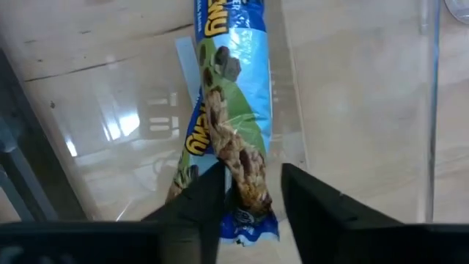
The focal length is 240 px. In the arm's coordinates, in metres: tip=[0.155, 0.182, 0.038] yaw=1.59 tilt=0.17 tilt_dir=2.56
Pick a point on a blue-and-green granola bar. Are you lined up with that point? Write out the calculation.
Blue-and-green granola bar: at (231, 110)
Spot straight below the gripper: (257, 175)
Gap right in the image ≈ -0.012 m
Gap up in the image ≈ 0.032 m
Image right, in the arm's axes = (cos(yaw), sin(yaw)) = (cos(1.59), sin(1.59)) = (-0.019, 1.000)
Image up, in the arm's axes = (-sin(yaw), cos(yaw)) = (-1.000, -0.019)
Move = gap right × image right + gap up × image up = -0.012 × (-0.019, 1.000) + 0.032 × (-1.000, -0.019) = (-0.032, -0.013) m
Goal = tip + move = (0.155, 0.182) + (-0.032, -0.013) = (0.123, 0.169) m
Length of the move = √((-0.032)² + (-0.013)²) = 0.035 m
Lined up (within 0.02 m)? 0.035 ≥ 0.02, so no
